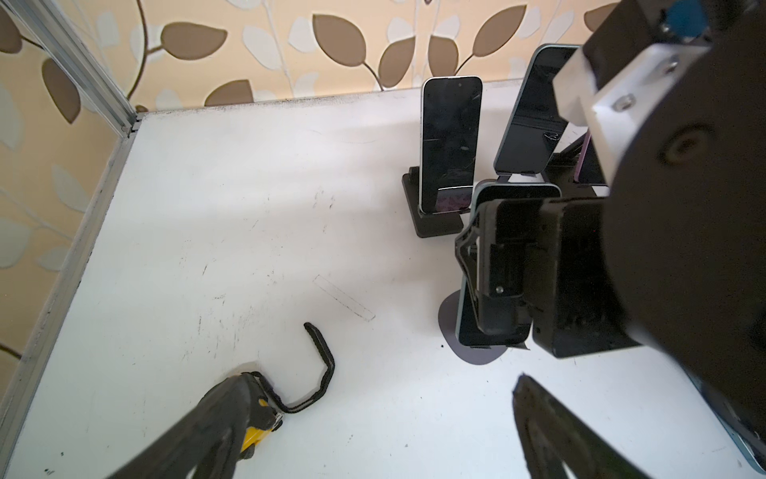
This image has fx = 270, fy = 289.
[request] What 3D move, in the hand's own frame, puts the fingertips on the phone at (451, 110)? Roughly is fine. Spell it out.
[reply] Right by eight centimetres, up by seven centimetres and forward by twenty-seven centimetres
[request] Which direction and how far sideways to align the fingertips with the stand at (445, 223)? Roughly is fine. Spell it out.
[reply] Right by nine centimetres
